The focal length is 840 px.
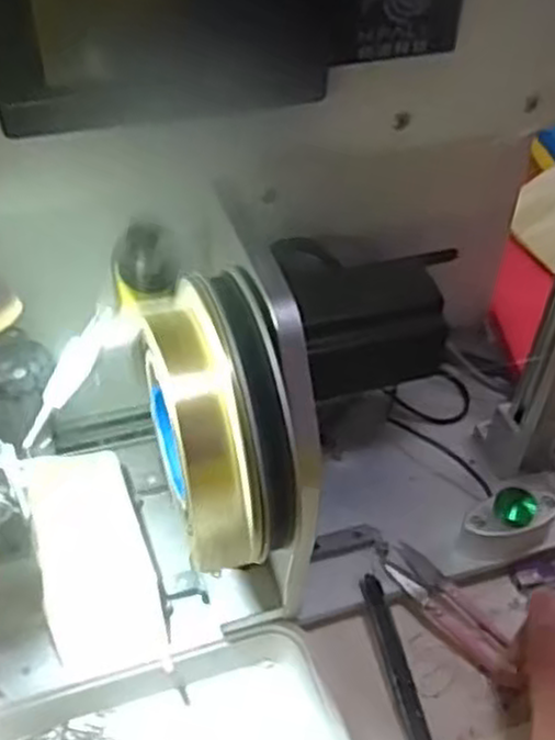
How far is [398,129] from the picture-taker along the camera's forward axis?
0.416 m

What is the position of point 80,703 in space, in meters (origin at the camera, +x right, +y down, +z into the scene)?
(-0.098, 0.166, 0.402)

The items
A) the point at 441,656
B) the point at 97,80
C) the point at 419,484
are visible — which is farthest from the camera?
the point at 419,484

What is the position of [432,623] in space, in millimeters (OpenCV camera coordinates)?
(84, 136, 431)

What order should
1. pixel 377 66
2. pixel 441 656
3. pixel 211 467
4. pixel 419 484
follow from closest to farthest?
1. pixel 211 467
2. pixel 377 66
3. pixel 441 656
4. pixel 419 484

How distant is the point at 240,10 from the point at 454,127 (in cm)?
12.8

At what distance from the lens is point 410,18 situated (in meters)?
0.379

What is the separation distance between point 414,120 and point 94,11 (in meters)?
0.155

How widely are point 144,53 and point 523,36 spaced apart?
175 mm

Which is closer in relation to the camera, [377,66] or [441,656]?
[377,66]

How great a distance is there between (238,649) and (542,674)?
157 millimetres

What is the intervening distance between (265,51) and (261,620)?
0.258m

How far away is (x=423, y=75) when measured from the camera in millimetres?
401

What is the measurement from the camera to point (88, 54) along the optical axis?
34.6cm

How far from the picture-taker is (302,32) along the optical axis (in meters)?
0.364

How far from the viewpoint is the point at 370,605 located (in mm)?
430

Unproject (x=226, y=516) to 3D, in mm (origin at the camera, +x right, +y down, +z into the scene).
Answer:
(-19, 57, 320)

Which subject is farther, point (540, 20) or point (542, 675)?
point (540, 20)

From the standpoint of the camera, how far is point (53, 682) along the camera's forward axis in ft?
1.310

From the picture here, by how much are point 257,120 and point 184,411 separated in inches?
5.70

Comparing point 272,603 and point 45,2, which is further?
point 272,603

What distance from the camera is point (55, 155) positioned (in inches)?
14.33

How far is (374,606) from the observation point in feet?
1.407
